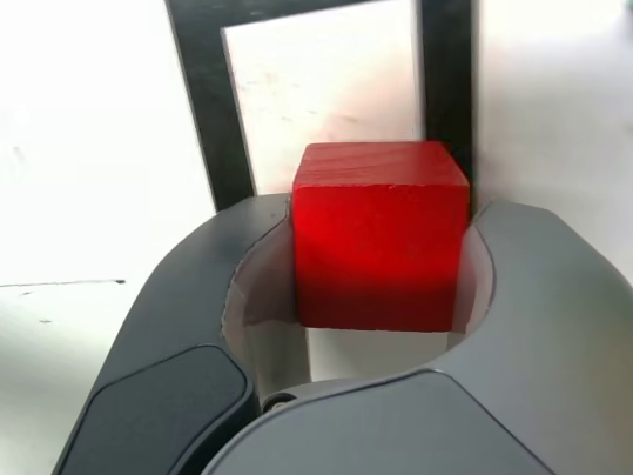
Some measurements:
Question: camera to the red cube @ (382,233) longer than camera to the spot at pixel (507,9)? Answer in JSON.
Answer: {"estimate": false}

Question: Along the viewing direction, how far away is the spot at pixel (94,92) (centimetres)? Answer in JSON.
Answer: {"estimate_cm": 16.5}

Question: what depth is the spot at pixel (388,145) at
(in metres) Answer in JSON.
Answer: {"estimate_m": 0.146}

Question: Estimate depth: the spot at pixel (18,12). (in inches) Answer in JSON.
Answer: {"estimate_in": 6.1}

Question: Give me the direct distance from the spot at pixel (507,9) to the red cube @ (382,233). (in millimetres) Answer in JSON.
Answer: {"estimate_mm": 85}

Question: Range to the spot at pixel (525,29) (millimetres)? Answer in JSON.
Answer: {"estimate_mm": 141}

